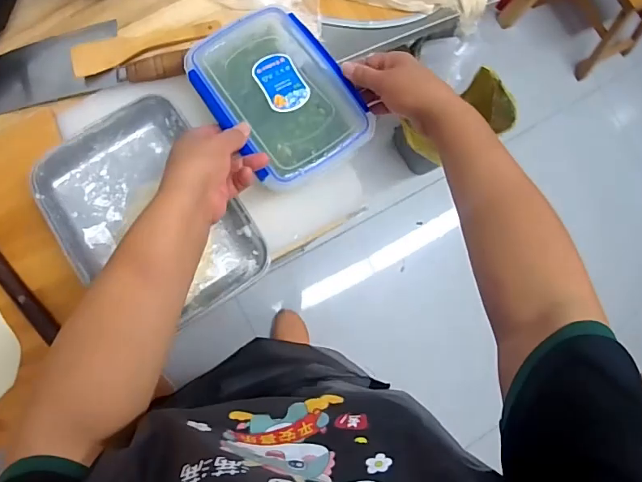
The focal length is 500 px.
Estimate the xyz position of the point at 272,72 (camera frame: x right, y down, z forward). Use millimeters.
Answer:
(-50, -189, 536)

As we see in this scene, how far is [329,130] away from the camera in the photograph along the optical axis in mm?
592

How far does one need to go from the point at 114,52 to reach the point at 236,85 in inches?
6.83

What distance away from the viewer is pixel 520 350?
0.35 meters

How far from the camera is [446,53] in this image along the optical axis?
90.3cm

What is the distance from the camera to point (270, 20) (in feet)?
1.84

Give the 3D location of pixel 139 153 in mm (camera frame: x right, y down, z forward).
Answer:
(-203, -100, 529)

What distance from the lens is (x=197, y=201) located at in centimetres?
41.5

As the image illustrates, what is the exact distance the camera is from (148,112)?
0.57 m

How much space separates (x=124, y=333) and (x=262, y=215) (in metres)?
0.25

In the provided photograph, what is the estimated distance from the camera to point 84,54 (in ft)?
1.86

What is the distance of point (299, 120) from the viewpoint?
58.7 cm

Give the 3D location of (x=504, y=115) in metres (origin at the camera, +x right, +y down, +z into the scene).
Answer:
(0.513, -0.335, 1.272)

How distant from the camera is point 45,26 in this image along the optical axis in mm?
571
